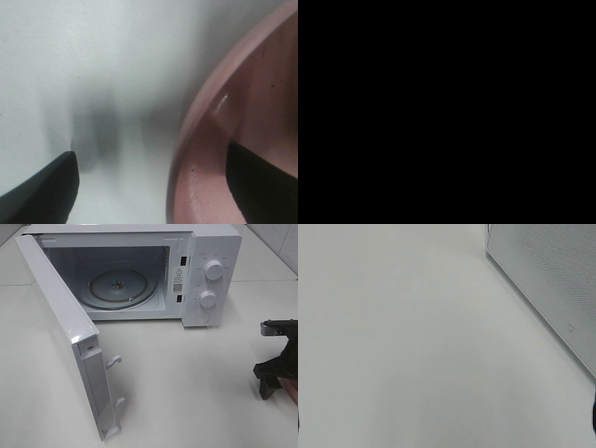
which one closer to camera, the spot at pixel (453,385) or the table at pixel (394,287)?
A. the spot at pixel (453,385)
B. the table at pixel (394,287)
A. the spot at pixel (453,385)
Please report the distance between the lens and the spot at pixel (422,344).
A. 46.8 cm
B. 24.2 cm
A. 46.8 cm
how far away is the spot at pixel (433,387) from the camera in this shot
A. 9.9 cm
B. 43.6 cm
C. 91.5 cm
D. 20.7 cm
B. 43.6 cm
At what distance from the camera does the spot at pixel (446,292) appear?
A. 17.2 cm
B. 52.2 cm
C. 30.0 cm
B. 52.2 cm
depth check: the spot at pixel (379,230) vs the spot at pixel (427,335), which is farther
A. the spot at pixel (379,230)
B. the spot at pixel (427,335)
A. the spot at pixel (379,230)
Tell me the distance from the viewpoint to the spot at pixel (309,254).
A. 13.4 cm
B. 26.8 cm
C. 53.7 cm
C. 53.7 cm
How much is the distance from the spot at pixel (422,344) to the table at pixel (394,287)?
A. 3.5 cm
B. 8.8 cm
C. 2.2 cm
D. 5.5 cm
B. 8.8 cm
